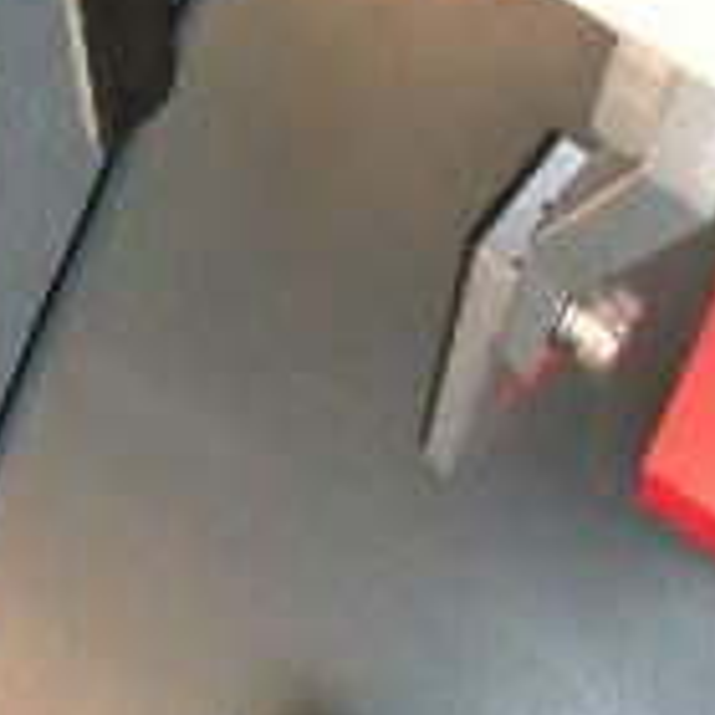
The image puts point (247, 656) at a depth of 27.4 cm.
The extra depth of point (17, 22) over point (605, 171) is 20.2 cm.
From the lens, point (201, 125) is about 31.6 cm away.
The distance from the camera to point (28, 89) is 30.3 cm.
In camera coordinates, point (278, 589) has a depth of 27.6 cm.
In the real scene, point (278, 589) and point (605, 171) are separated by 20.3 cm, point to point.
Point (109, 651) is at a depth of 28.8 cm.
